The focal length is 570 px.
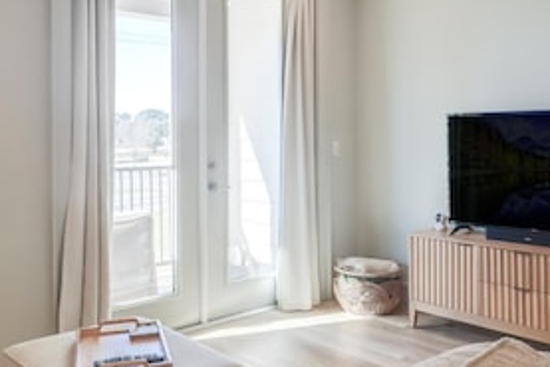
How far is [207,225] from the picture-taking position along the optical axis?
384 cm

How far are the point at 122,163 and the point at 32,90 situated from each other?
0.69 meters

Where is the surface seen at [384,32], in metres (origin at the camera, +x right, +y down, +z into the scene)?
(0.84, -1.16, 4.30)

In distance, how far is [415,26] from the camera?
4.07m

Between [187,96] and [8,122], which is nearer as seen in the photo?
[8,122]

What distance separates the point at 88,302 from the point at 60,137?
0.88 metres

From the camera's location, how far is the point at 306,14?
4.08m

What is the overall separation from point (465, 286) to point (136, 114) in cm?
222

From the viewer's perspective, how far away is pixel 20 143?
117 inches

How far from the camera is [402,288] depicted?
13.5 ft

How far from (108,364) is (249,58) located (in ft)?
8.49

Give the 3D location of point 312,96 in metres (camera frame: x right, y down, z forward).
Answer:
(0.29, -0.65, 4.17)

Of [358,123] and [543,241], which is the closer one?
[543,241]

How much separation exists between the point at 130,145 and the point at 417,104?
6.67 ft

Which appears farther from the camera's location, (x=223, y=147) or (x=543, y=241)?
(x=223, y=147)

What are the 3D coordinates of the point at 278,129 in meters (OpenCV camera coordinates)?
(0.04, -0.40, 4.13)

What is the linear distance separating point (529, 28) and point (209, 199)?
231cm

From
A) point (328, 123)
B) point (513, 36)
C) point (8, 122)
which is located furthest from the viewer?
point (328, 123)

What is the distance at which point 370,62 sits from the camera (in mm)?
4427

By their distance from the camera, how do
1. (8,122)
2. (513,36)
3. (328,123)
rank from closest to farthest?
(8,122)
(513,36)
(328,123)

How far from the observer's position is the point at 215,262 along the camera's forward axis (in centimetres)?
389

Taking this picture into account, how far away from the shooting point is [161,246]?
371cm

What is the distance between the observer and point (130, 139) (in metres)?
3.49
